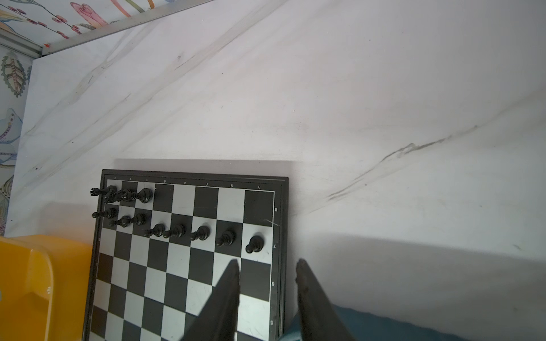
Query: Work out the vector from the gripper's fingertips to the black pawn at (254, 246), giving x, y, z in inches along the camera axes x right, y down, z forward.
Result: (-0.4, 1.2, 3.9)
